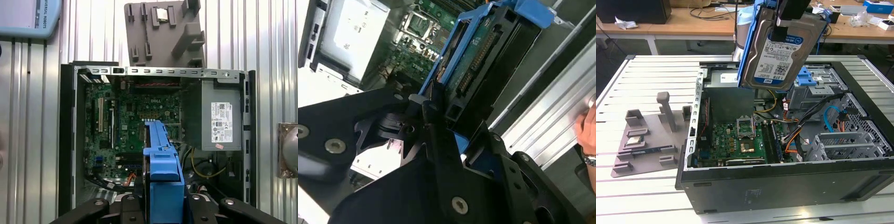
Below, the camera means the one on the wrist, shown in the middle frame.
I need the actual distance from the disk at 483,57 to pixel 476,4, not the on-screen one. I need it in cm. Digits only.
33.8

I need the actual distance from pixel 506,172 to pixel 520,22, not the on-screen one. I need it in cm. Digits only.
7.4

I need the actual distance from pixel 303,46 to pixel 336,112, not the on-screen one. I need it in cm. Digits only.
31.5

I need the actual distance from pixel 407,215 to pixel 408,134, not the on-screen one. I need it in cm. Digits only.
5.2

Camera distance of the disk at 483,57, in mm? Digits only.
115

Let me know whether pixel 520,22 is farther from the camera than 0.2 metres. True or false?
False

